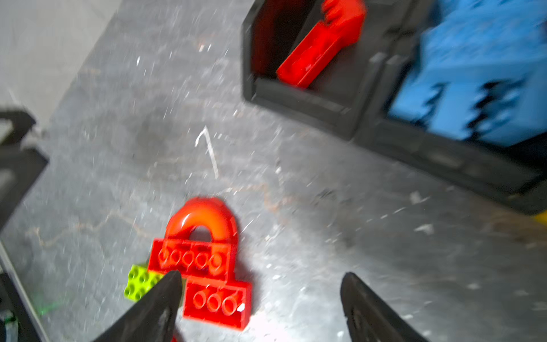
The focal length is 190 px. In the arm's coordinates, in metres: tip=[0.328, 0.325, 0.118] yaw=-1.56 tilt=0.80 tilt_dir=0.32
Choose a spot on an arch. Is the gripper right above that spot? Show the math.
Arch: at (204, 219)
Spot straight below the gripper: (291, 255)
Offset right in the image ≈ -0.093 m
Offset up in the image ≈ 0.035 m
Image right, in the arm's axes = (cos(yaw), sin(yaw)) = (cos(-1.56), sin(-1.56)) = (0.011, -1.000)
Image up, in the arm's axes = (-sin(yaw), cos(yaw)) = (1.000, 0.011)
Move = offset right * image right + offset up * image up = -0.093 * (0.011, -1.000) + 0.035 * (1.000, 0.011) = (0.034, 0.093) m
New position = tip + move = (0.328, 0.325) + (0.034, 0.093) = (0.362, 0.418) m
Length of the move = sqrt(0.034^2 + 0.093^2) = 0.099 m
Lined up (within 0.02 m)? 0.099 >= 0.02, so no
